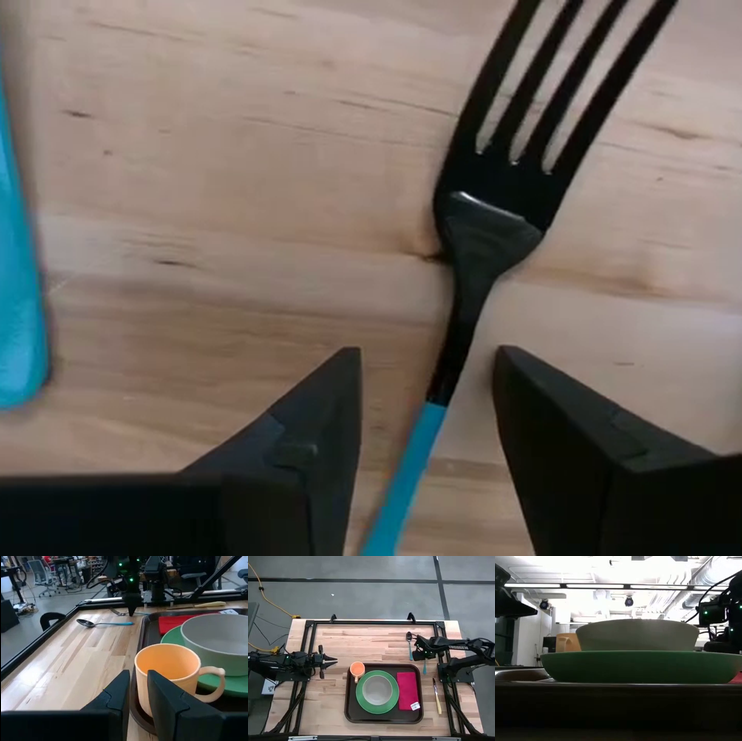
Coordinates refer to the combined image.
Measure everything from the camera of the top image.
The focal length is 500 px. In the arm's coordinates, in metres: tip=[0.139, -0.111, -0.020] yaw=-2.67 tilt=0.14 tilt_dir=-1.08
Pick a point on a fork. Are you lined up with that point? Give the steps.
Fork: at (486, 233)
Going straight down, the gripper lands at: (425, 361)
Gap right in the image ≈ 0.012 m
Gap up in the image ≈ 0.029 m
Image right, in the arm's axes = (cos(yaw), sin(yaw)) = (cos(-2.67), sin(-2.67)) = (-0.891, -0.454)
Image up, in the arm's axes = (-sin(yaw), cos(yaw)) = (0.454, -0.891)
Move = gap right × image right + gap up × image up = 0.012 × (-0.891, -0.454) + 0.029 × (0.454, -0.891) = (0.002, -0.031) m
Goal = tip + move = (0.139, -0.111) + (0.002, -0.031) = (0.141, -0.142) m
Length of the move = √(0.002² + (-0.031)²) = 0.031 m
Lined up (within 0.02 m)? 0.031 ≥ 0.02, so no
